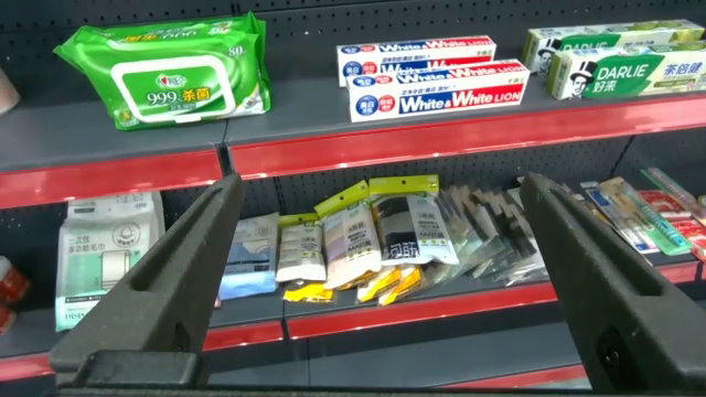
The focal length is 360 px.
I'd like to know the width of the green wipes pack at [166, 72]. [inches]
~4.4 inches
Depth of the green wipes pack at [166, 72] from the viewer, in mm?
~389 millimeters
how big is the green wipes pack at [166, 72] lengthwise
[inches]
~7.3 inches
